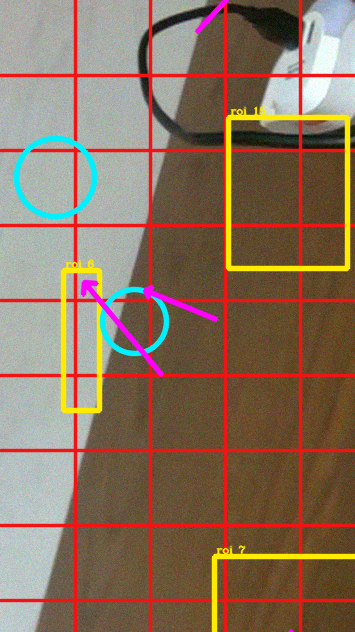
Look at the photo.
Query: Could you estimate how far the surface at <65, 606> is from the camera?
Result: approximately 586 mm
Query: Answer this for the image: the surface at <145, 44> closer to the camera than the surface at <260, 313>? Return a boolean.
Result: false
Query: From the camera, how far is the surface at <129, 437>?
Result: approximately 543 mm
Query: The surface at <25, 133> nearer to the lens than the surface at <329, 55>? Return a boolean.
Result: false
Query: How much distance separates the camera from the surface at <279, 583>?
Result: approximately 344 mm
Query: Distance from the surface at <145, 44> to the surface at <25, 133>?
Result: approximately 151 mm
